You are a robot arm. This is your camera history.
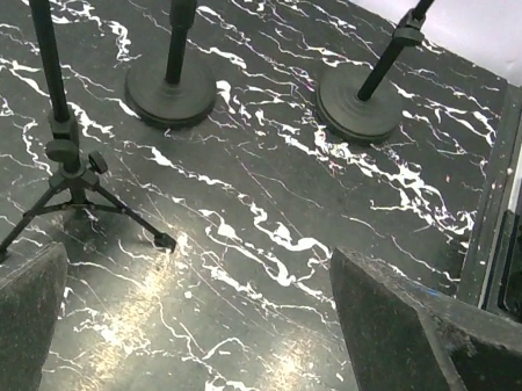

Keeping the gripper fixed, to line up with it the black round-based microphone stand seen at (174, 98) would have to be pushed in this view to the right.
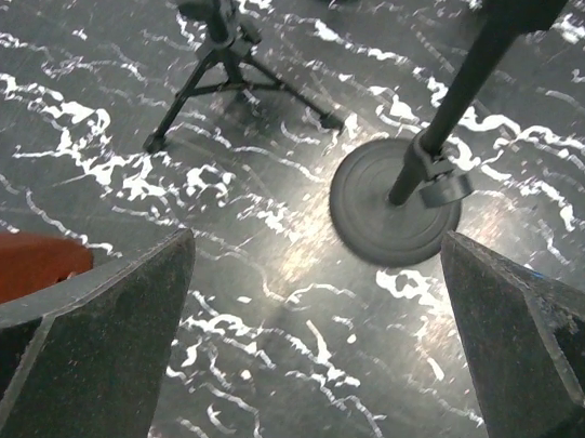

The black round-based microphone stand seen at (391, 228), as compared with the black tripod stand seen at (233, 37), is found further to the right in the image.
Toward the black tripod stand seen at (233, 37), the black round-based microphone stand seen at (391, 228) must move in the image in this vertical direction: up.
